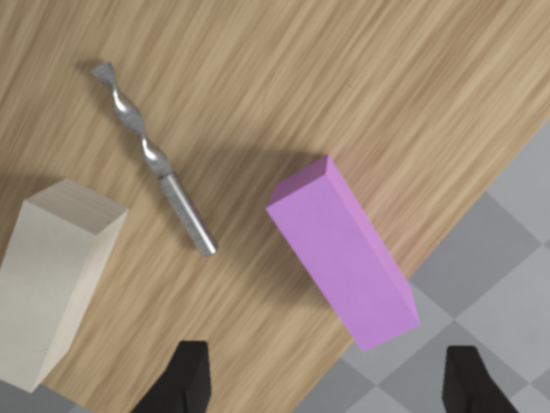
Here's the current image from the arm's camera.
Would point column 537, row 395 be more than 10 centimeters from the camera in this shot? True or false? true
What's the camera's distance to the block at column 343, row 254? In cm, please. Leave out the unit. 19.6
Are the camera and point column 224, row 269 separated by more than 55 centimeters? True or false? false
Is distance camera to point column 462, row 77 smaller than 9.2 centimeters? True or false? false
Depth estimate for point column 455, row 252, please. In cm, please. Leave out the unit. 22.4
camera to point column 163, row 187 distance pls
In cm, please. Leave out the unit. 22.3
